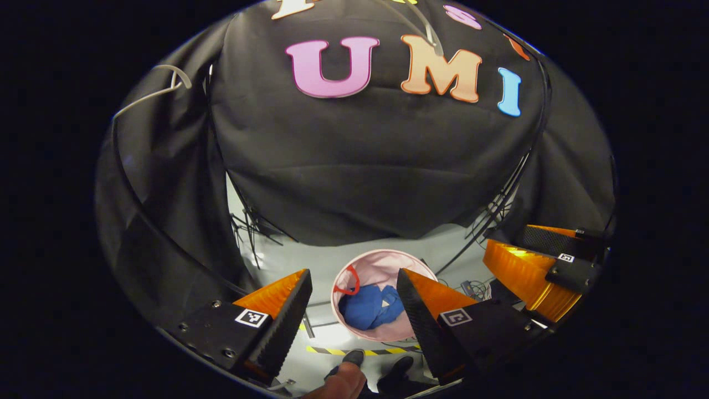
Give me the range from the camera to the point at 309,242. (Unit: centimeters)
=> Approximately 105.4 centimeters.
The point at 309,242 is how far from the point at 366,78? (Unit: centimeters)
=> About 101.1 centimeters, straight-line.
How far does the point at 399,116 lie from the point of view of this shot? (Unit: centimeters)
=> 52.8 centimeters.
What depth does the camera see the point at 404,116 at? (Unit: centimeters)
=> It's about 52.4 centimeters away.
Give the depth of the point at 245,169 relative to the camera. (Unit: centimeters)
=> 62.0 centimeters.
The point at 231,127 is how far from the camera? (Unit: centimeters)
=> About 50.0 centimeters.
